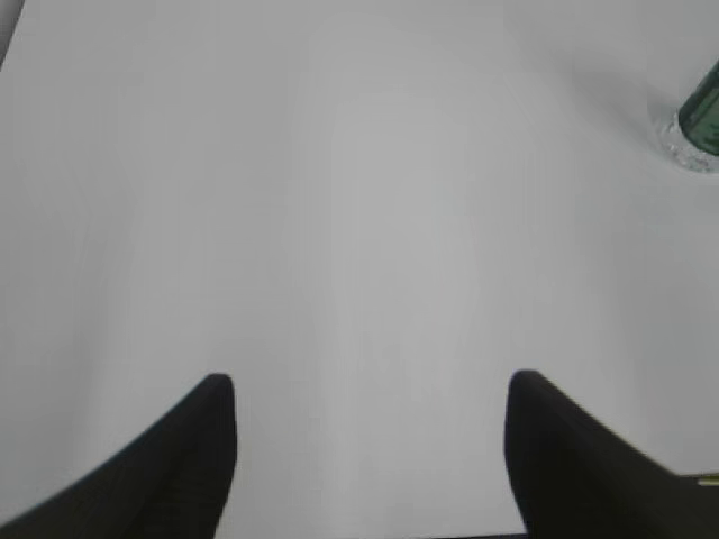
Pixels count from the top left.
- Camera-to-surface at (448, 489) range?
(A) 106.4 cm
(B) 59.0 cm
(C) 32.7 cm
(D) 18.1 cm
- C
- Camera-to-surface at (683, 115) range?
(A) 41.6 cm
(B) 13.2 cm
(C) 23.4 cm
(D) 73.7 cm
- A
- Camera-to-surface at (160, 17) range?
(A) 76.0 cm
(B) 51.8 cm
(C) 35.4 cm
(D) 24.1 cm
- B
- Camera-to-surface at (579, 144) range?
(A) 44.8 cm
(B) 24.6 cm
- A
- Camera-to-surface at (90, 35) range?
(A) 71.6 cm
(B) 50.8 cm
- B
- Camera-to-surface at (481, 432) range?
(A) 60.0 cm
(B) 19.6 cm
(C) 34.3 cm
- C
